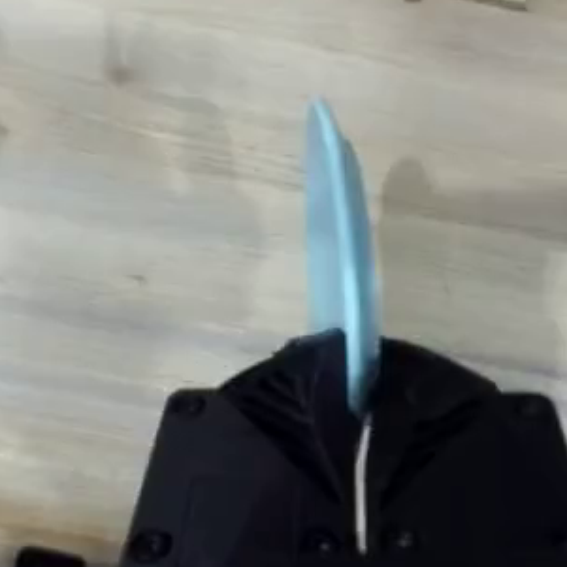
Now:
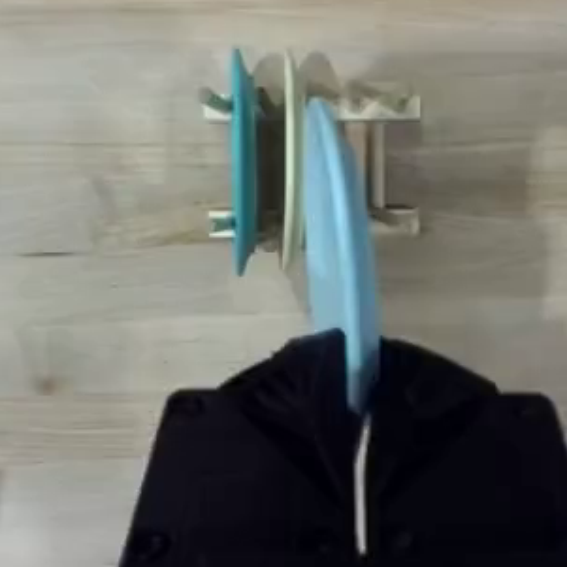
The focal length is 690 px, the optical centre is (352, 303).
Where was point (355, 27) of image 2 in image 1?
out of view
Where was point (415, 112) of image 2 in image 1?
out of view
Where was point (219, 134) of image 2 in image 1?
out of view
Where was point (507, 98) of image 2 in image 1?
out of view
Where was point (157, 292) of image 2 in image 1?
[254, 6]
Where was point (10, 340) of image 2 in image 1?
[97, 17]
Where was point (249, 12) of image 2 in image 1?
out of view
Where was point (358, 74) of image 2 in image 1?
out of view
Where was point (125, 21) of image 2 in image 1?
out of view
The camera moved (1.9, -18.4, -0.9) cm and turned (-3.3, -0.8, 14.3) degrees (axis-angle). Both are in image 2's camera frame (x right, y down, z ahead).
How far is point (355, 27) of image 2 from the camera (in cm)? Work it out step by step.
In image 1: out of view, so can't triangulate
Depth ≈ 40.5 cm
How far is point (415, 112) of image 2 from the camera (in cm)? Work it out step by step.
In image 1: out of view, so can't triangulate
Depth ≈ 40.1 cm
